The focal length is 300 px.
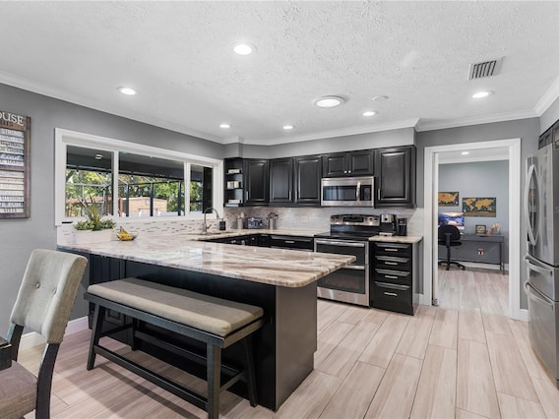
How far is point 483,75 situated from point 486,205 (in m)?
5.20

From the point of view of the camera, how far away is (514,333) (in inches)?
126

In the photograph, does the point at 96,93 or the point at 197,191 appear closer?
the point at 96,93

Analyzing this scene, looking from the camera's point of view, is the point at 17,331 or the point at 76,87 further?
the point at 76,87

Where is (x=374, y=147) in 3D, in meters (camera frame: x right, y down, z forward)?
(1.34, -0.88, 4.26)

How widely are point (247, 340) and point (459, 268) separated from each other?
6.29 m

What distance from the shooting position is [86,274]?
10.7 feet

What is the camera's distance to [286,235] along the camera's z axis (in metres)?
4.60

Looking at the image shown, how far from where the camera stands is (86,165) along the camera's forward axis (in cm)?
341

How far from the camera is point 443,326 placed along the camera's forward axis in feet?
11.2

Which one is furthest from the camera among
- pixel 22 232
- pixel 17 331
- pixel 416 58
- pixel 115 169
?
pixel 115 169

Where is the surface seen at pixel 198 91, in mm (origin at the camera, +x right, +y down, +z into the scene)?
(-810, -1172, 2989)

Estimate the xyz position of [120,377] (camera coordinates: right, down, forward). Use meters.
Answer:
(-1.23, 1.29, 2.30)

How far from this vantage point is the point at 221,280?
7.20 feet

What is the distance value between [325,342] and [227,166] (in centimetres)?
330

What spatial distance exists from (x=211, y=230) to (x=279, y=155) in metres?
1.70

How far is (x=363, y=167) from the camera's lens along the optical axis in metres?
4.33

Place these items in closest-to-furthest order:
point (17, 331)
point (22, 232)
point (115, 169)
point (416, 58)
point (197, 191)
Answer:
1. point (17, 331)
2. point (416, 58)
3. point (22, 232)
4. point (115, 169)
5. point (197, 191)

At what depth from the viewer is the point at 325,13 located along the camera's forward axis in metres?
1.78

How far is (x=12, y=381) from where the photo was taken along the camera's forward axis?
1294mm

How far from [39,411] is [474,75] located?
3.60m

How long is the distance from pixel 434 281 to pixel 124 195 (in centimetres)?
427

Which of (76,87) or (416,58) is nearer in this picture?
(416,58)
